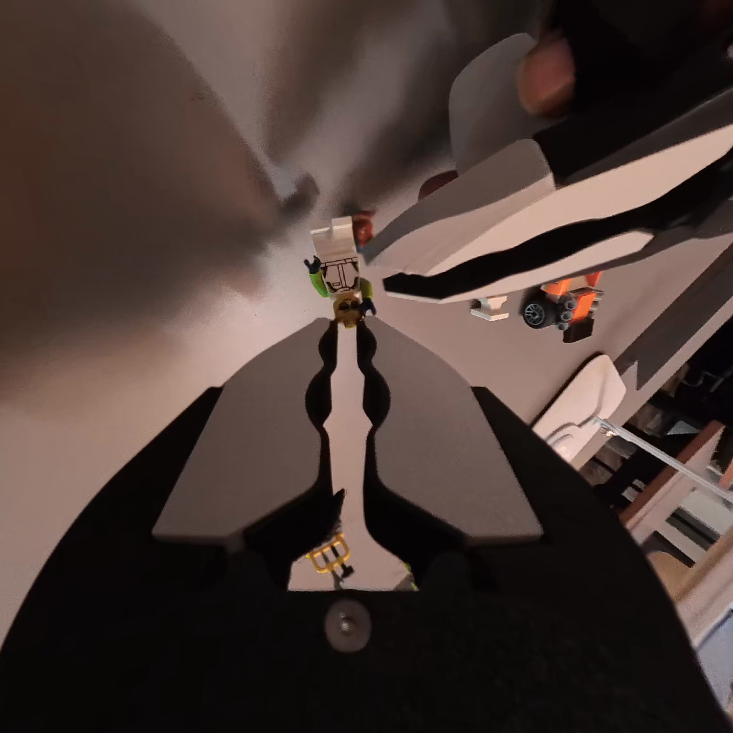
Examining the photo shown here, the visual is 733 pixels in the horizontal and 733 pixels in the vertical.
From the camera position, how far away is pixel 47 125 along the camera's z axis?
9.9 centimetres

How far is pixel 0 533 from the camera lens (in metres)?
0.155

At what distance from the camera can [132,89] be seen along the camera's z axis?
0.105 m

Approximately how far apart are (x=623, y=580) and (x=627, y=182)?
88 mm

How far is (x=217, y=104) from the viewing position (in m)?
0.118

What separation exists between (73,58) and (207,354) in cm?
10.1

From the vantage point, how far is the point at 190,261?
5.46 inches

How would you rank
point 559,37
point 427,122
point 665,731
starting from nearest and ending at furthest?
point 665,731 < point 559,37 < point 427,122

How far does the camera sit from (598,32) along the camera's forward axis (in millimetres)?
86

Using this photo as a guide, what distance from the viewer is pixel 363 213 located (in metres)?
0.168

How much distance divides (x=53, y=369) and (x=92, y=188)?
64mm

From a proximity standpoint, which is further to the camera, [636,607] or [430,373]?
[430,373]

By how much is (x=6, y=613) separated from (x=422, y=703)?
22.9cm

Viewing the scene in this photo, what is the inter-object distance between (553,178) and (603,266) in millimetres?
78

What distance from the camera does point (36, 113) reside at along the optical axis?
3.83 inches

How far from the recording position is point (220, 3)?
0.346 feet

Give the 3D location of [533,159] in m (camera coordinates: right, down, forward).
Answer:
(0.039, -0.049, 0.093)

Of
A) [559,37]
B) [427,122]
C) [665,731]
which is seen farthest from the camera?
[427,122]

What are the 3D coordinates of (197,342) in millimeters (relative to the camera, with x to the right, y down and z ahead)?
(-70, -10, 158)

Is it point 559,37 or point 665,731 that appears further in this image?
point 559,37

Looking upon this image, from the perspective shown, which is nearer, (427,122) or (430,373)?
(430,373)

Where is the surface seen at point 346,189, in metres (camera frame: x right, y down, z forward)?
(-0.009, -0.073, 0.158)
